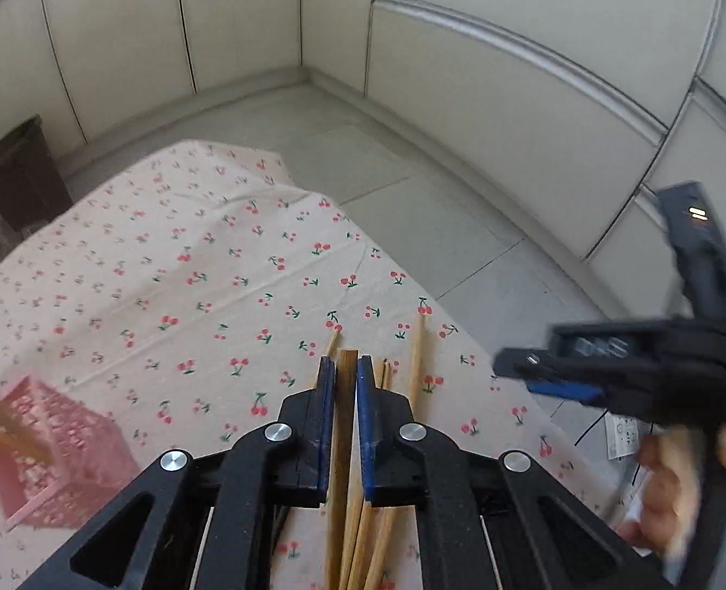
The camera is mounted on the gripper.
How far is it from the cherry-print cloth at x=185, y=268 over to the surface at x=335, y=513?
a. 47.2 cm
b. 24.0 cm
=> b
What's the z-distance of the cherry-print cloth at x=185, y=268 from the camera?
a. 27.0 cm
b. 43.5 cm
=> a
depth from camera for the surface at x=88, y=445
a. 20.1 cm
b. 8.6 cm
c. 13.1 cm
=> c
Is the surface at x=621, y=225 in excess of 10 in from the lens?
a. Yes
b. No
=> a
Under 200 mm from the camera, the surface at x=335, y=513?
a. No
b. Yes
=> b
